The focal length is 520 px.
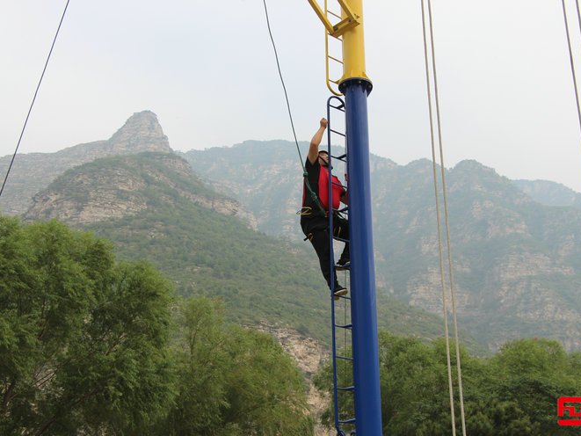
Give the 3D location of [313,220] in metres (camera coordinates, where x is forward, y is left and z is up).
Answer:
(4.84, -0.21, -0.02)

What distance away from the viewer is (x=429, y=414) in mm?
23192

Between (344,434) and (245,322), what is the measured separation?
4814cm

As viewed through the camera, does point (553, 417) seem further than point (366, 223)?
Yes

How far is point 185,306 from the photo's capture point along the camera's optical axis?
2360 centimetres

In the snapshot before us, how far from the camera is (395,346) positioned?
1254 inches

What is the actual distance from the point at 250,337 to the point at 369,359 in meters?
23.0

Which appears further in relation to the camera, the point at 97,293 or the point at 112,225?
the point at 112,225

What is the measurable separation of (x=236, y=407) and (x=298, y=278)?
5568 centimetres

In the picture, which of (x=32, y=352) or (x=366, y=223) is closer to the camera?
(x=366, y=223)

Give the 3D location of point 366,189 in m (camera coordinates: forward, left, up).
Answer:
(4.33, -0.63, 0.24)

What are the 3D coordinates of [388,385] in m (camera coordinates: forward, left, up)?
(28.71, -5.43, -9.32)

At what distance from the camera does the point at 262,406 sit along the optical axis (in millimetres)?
22591

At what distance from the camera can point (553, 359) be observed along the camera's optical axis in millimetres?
30660

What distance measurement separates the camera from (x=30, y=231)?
17.0 metres

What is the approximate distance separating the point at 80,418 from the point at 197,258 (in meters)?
54.8

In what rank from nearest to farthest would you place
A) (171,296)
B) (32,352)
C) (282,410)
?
(32,352) → (171,296) → (282,410)

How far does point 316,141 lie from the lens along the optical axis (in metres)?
4.51

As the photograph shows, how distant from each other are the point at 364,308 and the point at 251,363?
67.6ft

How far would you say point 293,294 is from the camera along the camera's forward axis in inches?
2792

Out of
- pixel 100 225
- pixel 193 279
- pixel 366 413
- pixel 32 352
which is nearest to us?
pixel 366 413

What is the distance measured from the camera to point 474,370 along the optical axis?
2778 cm

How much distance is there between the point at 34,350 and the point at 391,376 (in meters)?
20.0
